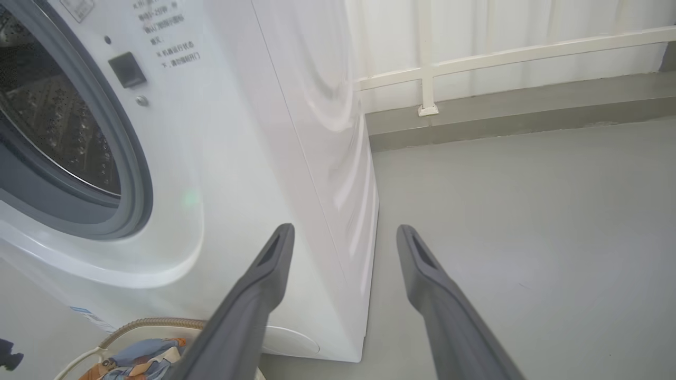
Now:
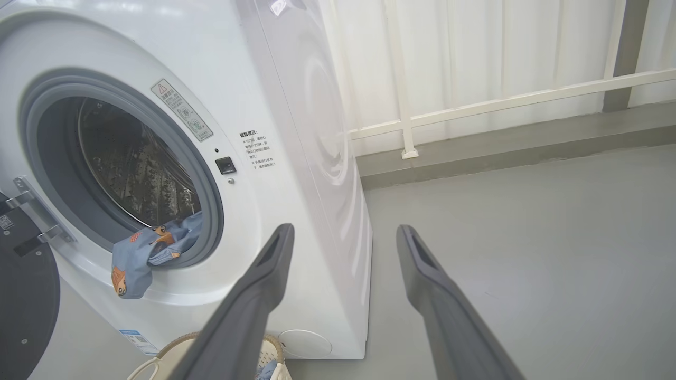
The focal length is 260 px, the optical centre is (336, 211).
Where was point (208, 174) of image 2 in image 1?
[108, 91]
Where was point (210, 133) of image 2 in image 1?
[90, 4]
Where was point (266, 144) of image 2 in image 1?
[176, 10]
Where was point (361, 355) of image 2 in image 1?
[356, 358]
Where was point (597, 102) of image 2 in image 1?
[655, 58]
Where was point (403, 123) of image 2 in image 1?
[423, 71]
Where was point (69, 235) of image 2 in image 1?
out of view
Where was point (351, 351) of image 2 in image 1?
[343, 353]
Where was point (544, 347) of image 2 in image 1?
[599, 362]
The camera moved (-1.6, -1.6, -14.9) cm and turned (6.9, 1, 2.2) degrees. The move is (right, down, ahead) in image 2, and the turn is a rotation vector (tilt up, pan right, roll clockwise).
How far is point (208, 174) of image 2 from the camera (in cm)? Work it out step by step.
Same point in image 1: (108, 91)
Lens distortion: too large to triangulate
Depth ≈ 36.3 cm
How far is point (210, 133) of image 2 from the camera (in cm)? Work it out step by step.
Same point in image 1: (90, 4)
Lens distortion: too large to triangulate
Depth ≈ 32.6 cm
